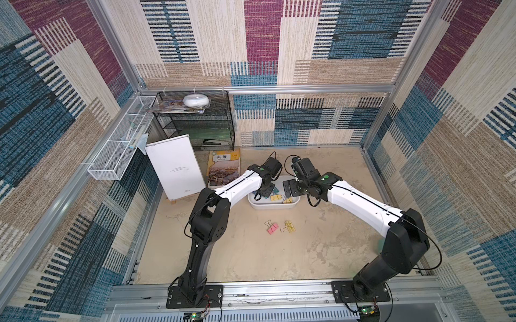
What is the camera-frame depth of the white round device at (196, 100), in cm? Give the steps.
Edge pixels: (183, 100), (208, 100)
Physical span ≈ 11.1 cm
Span in pixels = 208 - 183 = 25 px
Focal length ≈ 200 px
Depth = focal length × physical span / span in pixels = 200 × 11.1 / 25 = 88.8 cm
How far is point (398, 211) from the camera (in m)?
0.476
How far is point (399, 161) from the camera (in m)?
0.975
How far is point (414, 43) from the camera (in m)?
0.821
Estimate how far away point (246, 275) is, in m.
0.794
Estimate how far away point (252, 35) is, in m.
0.789
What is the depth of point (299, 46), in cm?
83.0
